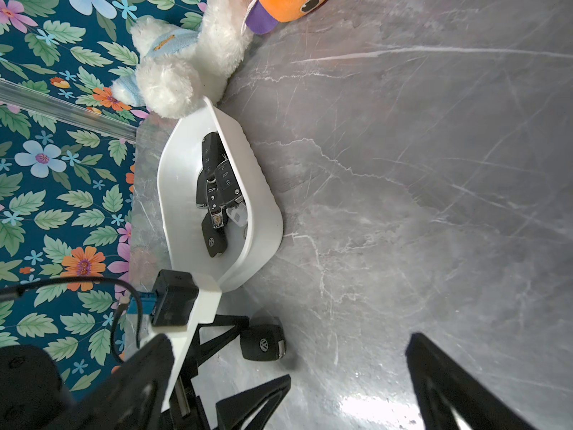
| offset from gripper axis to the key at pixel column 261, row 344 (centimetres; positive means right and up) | [-2.1, -15.5] |
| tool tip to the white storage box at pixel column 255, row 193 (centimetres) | 17.3 |
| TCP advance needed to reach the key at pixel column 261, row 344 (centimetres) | 11.3 |
